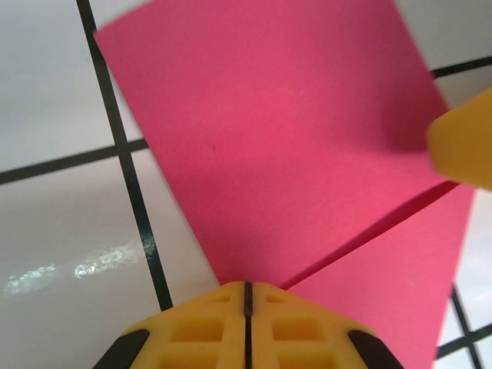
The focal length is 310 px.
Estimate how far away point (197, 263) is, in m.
0.099
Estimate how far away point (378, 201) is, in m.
0.111
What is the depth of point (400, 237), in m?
0.111
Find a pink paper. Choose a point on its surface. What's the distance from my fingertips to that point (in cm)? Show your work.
Where the fingertips would meet: at (249, 297), depth ~ 9.4 cm
Pink paper: at (392, 284), depth ~ 10.9 cm
Ahead = object depth - fingertip depth = 10.9 - 9.4 = 1.5 cm
Right of the fingertips ~ 5.2 cm
Down from the fingertips ~ 0.1 cm
Total distance = sqrt(ahead**2 + right**2 + down**2) = sqrt(1.5**2 + 5.2**2 + 0.1**2) = 5.4 cm
